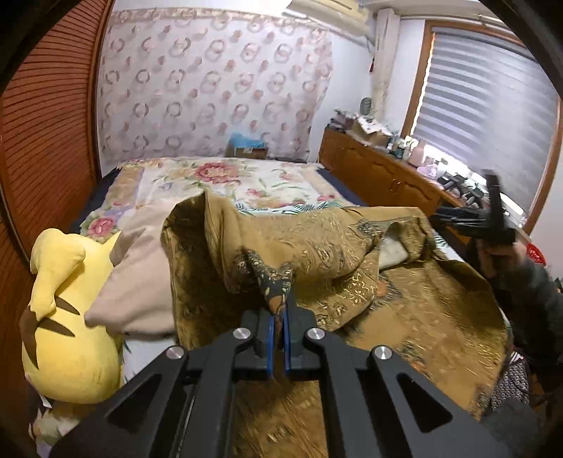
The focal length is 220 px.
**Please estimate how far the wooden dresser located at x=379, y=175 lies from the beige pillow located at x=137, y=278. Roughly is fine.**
I'd say 1.8 m.

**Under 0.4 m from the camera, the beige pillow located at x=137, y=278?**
yes

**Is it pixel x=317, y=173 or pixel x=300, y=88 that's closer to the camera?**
The nearer one is pixel x=317, y=173.

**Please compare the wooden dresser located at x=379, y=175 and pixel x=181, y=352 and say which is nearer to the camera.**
Pixel x=181, y=352, by the look of it.

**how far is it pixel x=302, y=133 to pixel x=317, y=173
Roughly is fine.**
0.9 m

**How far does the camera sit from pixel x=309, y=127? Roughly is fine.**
Estimated at 2.1 m.

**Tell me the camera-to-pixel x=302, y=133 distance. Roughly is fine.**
Approximately 2.1 m.

